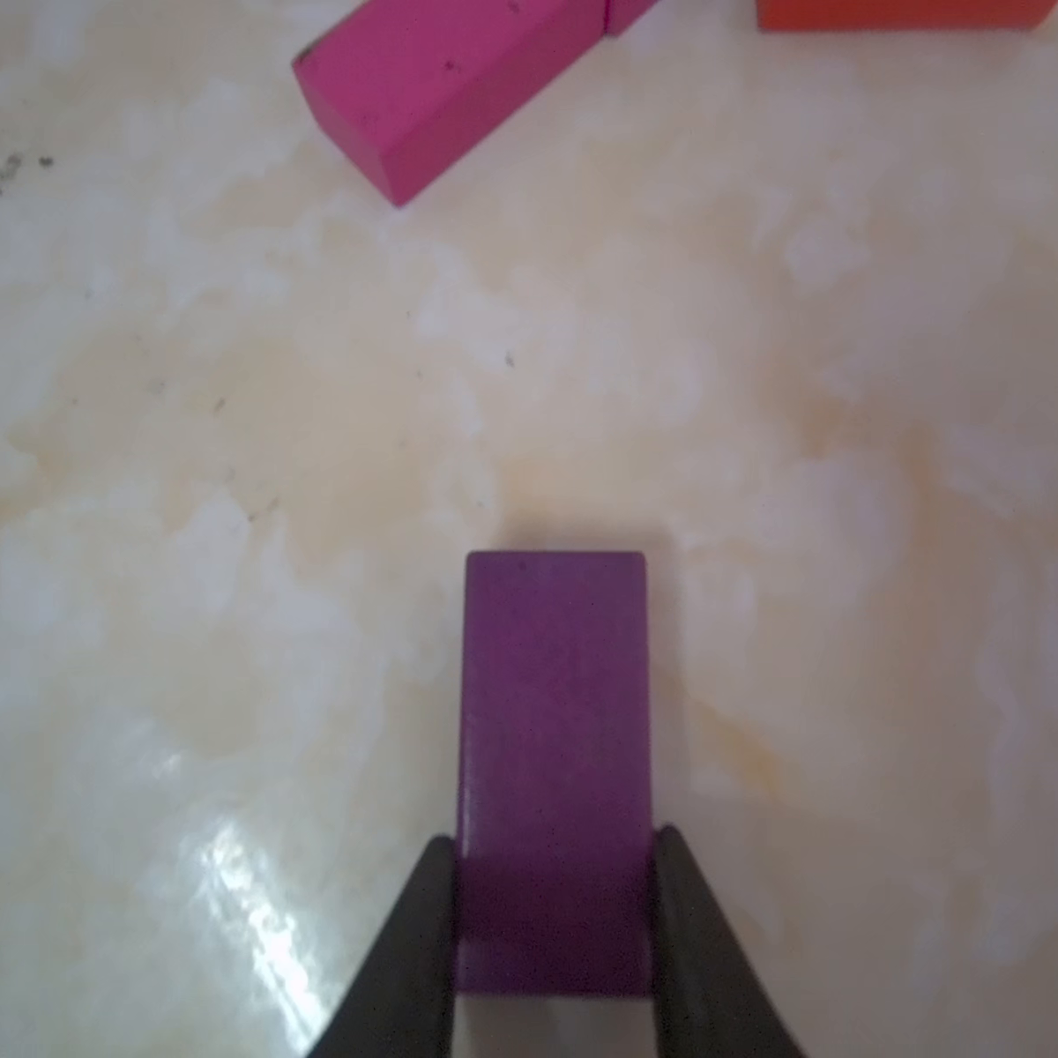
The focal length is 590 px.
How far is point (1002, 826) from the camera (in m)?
0.098
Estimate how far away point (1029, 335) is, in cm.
11.5
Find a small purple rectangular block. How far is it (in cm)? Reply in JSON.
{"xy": [555, 747], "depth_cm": 9.0}
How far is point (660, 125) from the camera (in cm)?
12.7
